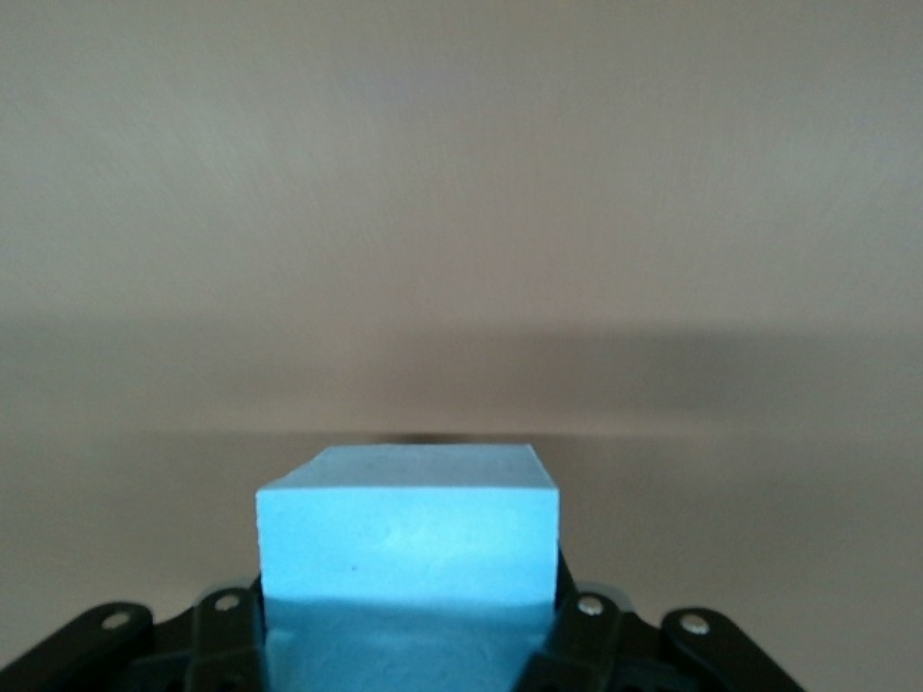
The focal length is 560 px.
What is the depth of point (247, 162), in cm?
18.5
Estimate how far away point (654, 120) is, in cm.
18.2
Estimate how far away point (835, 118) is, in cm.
18.2
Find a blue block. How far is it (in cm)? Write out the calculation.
Pixel: (408, 555)
Edges: (261, 568), (555, 568)
Span in pixels = 555 - 261 = 294 px
Actual span ≈ 6.0 cm
Depth = focal length · actual span / span in pixels = 560 · 6.0 / 294 = 11.4 cm
